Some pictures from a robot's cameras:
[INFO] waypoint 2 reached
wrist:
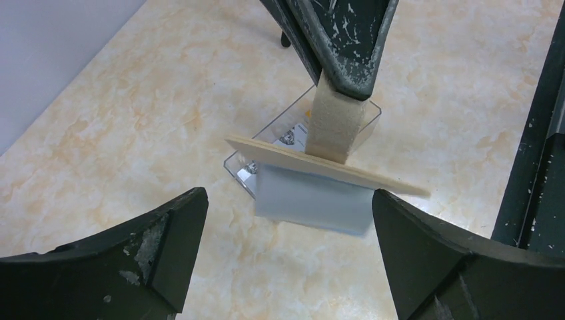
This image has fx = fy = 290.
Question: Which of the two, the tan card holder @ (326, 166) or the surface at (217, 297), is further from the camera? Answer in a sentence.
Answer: It would be the surface at (217, 297).

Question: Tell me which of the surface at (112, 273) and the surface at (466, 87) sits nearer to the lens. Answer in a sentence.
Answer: That would be the surface at (112, 273).

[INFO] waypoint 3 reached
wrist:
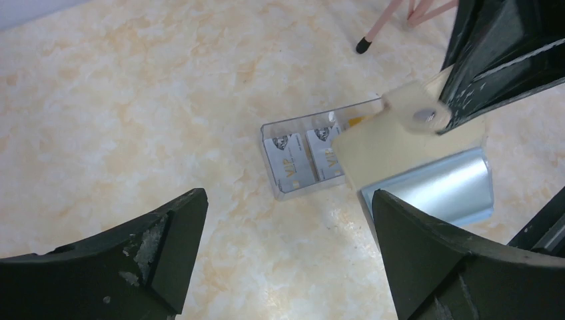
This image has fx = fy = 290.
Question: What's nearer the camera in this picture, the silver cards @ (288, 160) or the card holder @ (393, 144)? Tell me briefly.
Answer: Should be the card holder.

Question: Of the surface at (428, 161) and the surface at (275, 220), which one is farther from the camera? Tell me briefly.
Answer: Probably the surface at (275, 220).

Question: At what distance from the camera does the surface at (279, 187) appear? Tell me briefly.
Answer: 39.7 centimetres, roughly.

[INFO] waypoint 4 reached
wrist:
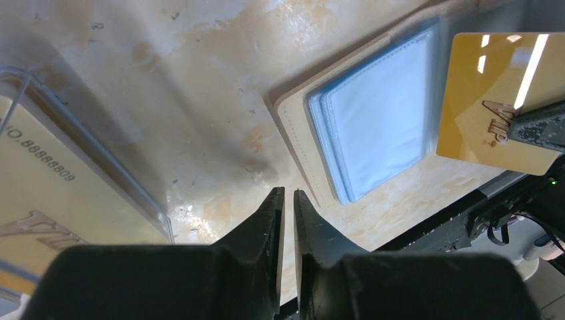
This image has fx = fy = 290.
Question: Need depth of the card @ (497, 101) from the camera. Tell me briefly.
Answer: About 13.6 centimetres from the camera.

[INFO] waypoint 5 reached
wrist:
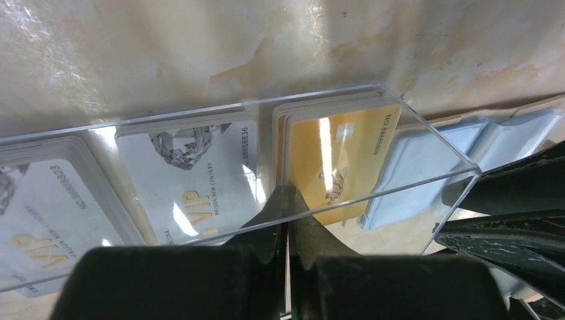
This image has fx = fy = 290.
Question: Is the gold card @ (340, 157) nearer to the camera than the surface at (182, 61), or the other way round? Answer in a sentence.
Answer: The nearer one is the surface at (182, 61).

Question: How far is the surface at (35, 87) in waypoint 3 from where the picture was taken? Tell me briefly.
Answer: About 42.0 centimetres from the camera.

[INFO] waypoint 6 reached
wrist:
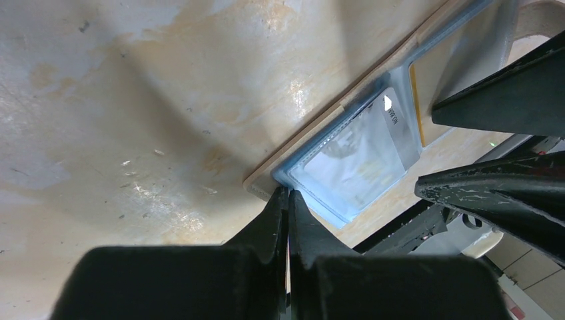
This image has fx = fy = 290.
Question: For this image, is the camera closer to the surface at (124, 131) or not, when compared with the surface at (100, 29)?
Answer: No

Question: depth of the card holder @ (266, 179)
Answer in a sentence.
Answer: The camera is 13.6 centimetres from the card holder @ (266, 179).

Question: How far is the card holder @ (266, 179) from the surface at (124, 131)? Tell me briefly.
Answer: Around 6.5 centimetres, point to point.

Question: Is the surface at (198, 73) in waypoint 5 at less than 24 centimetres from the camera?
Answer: Yes

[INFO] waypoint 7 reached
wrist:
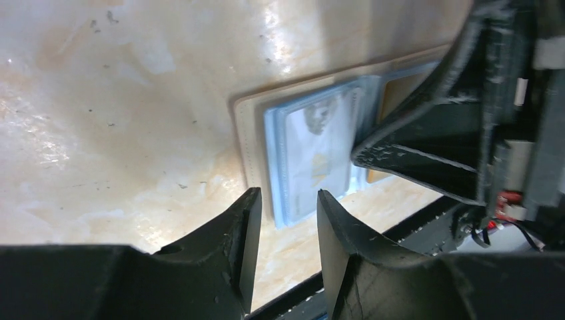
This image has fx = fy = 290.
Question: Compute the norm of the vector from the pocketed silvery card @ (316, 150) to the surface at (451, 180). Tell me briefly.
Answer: roughly 7.9 centimetres

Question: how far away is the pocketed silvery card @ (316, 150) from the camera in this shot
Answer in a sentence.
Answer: It's about 18.3 centimetres away.

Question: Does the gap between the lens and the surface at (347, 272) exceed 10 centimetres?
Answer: No

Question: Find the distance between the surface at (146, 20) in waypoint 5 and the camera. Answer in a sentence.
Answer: I'd say 9.2 centimetres.

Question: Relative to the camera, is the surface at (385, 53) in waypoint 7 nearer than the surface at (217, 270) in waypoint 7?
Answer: No

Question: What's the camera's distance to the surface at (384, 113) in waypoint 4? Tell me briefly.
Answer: Somewhere near 14.6 centimetres.

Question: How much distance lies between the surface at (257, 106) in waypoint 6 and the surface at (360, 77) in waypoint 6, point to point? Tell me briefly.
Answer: roughly 4.9 centimetres

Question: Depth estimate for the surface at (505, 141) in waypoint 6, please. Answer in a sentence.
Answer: The surface at (505, 141) in waypoint 6 sits about 31.2 centimetres away.

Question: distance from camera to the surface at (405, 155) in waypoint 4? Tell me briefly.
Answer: Looks like 17.9 centimetres.

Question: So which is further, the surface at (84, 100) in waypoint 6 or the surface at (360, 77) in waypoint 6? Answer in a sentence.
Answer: The surface at (360, 77) in waypoint 6 is the more distant one.

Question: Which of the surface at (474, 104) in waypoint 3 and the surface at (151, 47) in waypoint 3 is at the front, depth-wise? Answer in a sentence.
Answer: That's the surface at (474, 104) in waypoint 3.

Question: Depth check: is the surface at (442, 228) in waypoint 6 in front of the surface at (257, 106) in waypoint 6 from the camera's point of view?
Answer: No

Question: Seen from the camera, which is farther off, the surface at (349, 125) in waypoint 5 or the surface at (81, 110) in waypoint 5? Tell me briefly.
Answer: Farther: the surface at (349, 125) in waypoint 5

